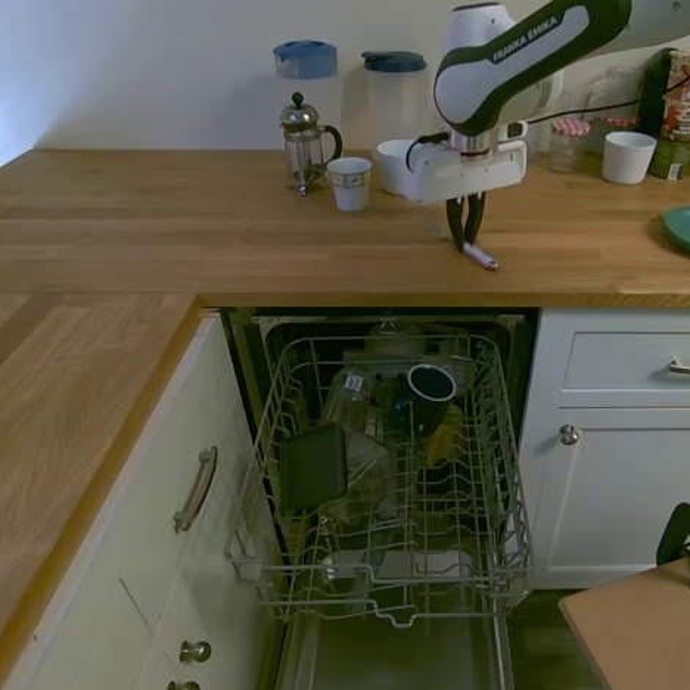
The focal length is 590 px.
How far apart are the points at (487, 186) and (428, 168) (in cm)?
11.4
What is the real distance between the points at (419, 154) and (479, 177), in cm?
11.0
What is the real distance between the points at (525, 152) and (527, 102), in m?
0.187
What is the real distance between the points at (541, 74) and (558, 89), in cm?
13.8
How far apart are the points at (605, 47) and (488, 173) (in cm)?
32.3
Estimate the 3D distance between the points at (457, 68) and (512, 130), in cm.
20.6
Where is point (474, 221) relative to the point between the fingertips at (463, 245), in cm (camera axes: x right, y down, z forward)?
1.4, -3.2, -3.0
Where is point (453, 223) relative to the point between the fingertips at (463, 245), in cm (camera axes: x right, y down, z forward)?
-2.0, -2.7, -4.6
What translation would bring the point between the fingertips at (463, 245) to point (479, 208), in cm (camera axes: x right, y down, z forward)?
2.2, -5.2, -3.9
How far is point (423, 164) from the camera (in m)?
0.836
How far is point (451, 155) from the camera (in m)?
0.849
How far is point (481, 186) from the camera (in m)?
0.902
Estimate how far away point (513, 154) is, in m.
0.898
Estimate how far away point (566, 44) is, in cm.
58.6
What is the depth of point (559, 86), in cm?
74.0
